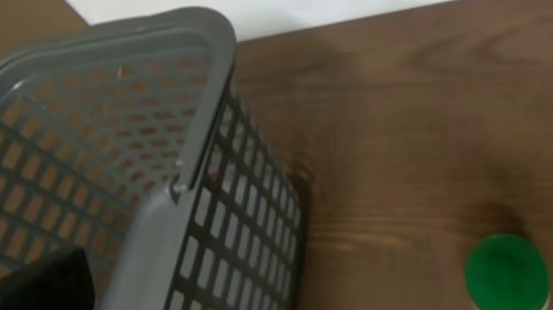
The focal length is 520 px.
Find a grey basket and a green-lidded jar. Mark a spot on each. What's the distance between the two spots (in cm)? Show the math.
Grey basket: at (100, 154), depth ≈ 58.1 cm
Green-lidded jar: at (506, 266), depth ≈ 41.6 cm
Offset across the image ≈ 41.0 cm
Depth offset = 58.1 − 41.6 = 16.5 cm
Distance = √(offset across the image² + depth offset²) = √(41.0² + 16.5²) = 44.2 cm
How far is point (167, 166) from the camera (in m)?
0.617
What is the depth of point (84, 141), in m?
0.563
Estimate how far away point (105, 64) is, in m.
0.477
